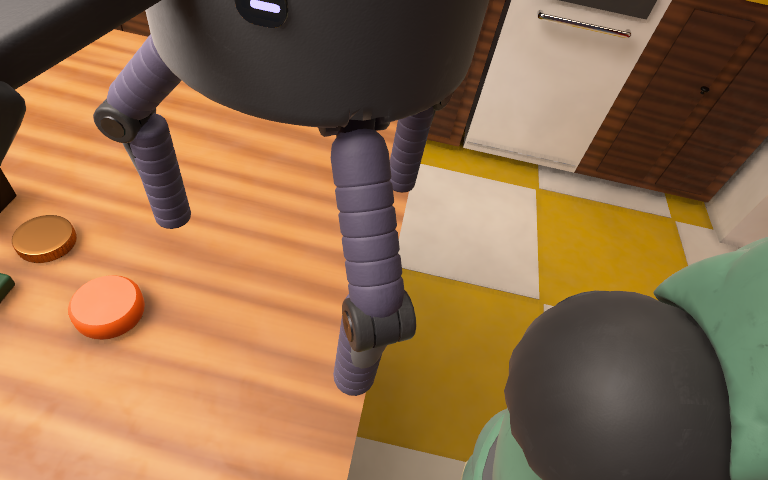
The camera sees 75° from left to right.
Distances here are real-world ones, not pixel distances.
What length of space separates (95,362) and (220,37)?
49.2 centimetres

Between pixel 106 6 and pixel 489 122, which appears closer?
pixel 106 6

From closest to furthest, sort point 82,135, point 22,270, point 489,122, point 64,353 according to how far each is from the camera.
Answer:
1. point 64,353
2. point 22,270
3. point 82,135
4. point 489,122

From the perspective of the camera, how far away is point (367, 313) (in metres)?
0.121

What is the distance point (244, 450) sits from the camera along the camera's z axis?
1.493 feet

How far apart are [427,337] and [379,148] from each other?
5.107 ft

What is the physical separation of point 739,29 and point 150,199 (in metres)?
2.048

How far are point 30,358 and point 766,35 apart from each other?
2140 mm

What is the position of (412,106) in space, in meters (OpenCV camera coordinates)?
(0.006, -0.030, 0.112)

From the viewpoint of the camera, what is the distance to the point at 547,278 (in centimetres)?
185.8

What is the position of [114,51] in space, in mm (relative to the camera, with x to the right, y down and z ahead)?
(-444, -311, 824)

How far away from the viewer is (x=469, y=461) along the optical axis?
0.612 metres

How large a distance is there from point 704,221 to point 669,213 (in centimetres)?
16.1

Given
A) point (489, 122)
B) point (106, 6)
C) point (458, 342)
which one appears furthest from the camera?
point (489, 122)

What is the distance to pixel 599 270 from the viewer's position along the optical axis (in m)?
1.920

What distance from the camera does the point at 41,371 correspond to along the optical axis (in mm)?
476

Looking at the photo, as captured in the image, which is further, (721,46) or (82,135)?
(721,46)

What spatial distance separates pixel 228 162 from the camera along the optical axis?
693 mm

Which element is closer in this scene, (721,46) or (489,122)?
(721,46)

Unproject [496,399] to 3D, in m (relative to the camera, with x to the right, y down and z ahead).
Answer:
(0.342, 0.485, 1.521)

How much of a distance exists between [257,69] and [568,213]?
2.162 meters

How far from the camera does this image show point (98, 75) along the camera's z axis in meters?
0.778

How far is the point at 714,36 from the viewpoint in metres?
1.681
